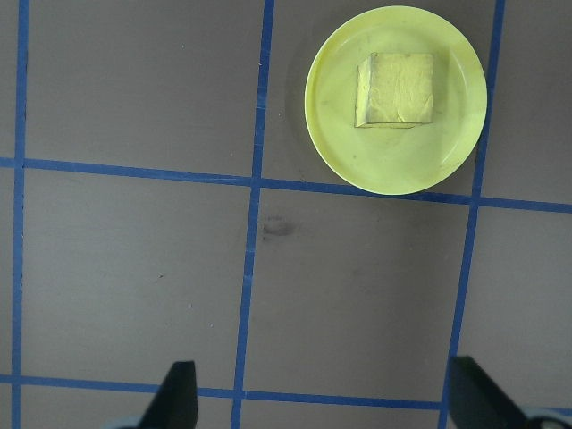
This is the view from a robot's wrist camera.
Operator: How far is point (371, 214) from where the picture was taken, in inches?
Robot: Approximately 17.4in
Operator: What's the range from the camera to point (418, 108), in inches?
Robot: Approximately 14.5in
Operator: What depth would a depth sensor at the camera report for point (146, 396), in inches?
Robot: Approximately 18.0in
Operator: What distance is point (252, 105) from the camera at, in inches?
Robot: Approximately 16.7in
Operator: Estimate the distance from the camera to point (161, 199). Report lengths in inches.
Robot: Approximately 17.0in
